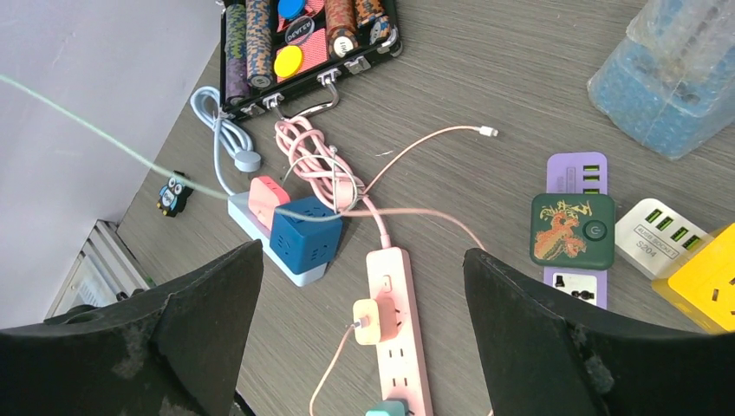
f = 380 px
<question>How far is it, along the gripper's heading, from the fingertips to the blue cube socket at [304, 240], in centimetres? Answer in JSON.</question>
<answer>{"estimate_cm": 14.8}</answer>
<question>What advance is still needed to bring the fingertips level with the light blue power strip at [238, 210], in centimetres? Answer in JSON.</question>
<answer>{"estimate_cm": 23.7}</answer>
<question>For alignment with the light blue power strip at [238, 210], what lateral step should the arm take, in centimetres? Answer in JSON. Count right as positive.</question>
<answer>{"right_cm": -17.4}</answer>
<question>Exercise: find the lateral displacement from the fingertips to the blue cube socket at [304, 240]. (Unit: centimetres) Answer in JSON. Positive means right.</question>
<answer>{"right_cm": -6.7}</answer>
